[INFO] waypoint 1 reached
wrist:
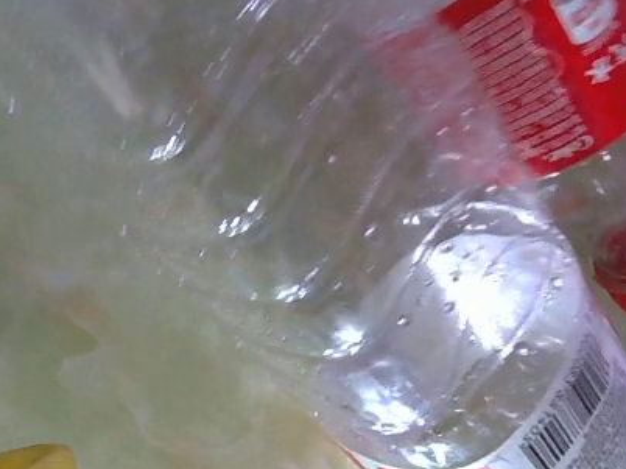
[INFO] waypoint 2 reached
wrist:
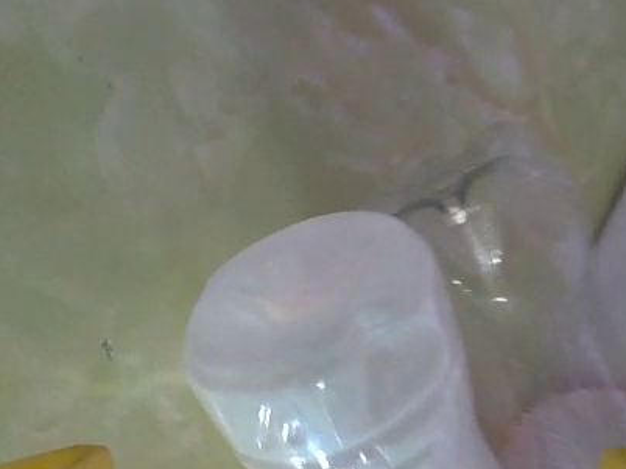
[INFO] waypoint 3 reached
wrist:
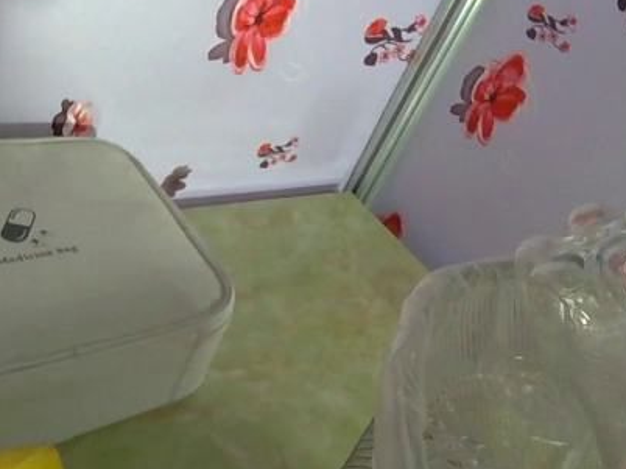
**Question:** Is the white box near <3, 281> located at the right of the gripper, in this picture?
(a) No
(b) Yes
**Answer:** a

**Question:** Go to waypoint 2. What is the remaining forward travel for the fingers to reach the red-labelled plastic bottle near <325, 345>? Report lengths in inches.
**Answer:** 0.7 inches

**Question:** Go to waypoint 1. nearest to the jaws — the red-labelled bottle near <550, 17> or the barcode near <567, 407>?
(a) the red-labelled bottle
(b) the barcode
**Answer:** b

